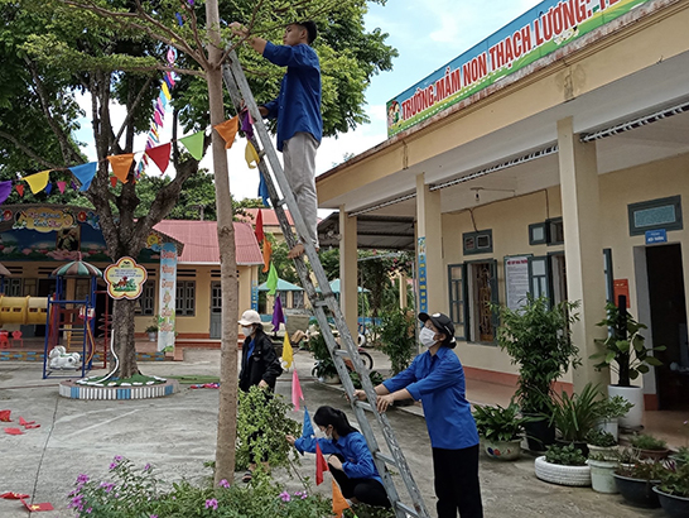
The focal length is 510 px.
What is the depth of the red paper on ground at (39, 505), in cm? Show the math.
Endpoints: (22, 505), (54, 508)
Real span ≈ 25.4 cm
Span in the image = sqrt((54 - 22)^2 + (508 - 505)^2) = 32 px
Depth = focal length * real span / span in the image = 510 * 25.4 / 32 = 404.8 cm
